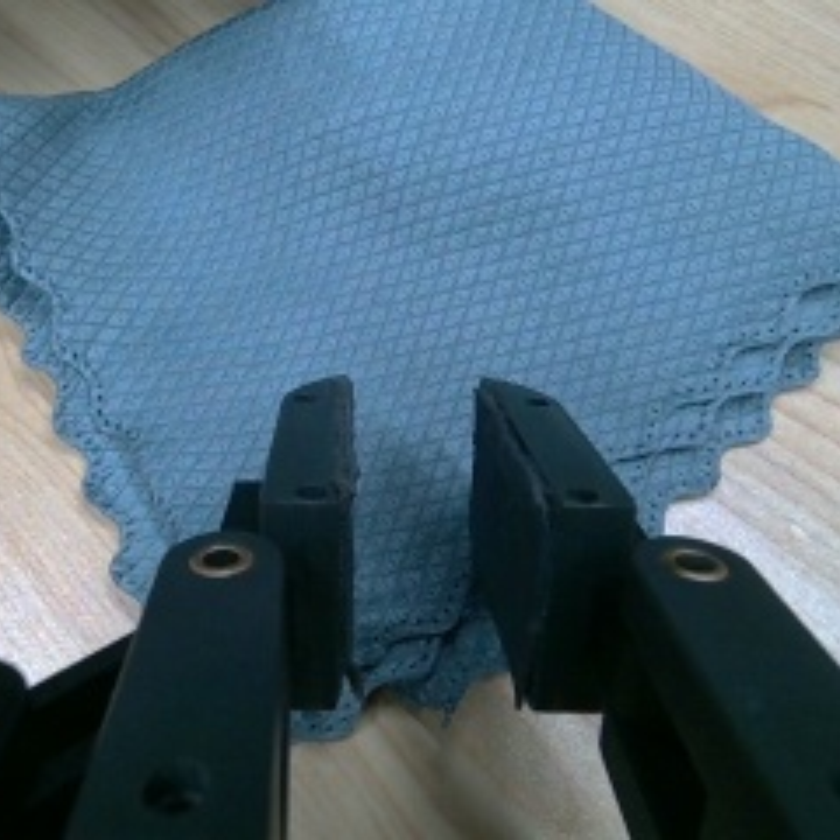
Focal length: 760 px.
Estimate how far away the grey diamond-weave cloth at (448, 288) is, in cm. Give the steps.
Real size ≈ 12.5 cm
Edge pixels: (85, 453), (793, 133)
Size in the image = √((793 - 85)² + (453 - 133)²) = 777 px
Depth = focal length · real size / size in the image = 760 · 12.5 / 777 = 12.2 cm
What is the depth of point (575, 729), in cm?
10.0
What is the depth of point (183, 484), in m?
0.102
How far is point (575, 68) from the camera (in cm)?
13.3
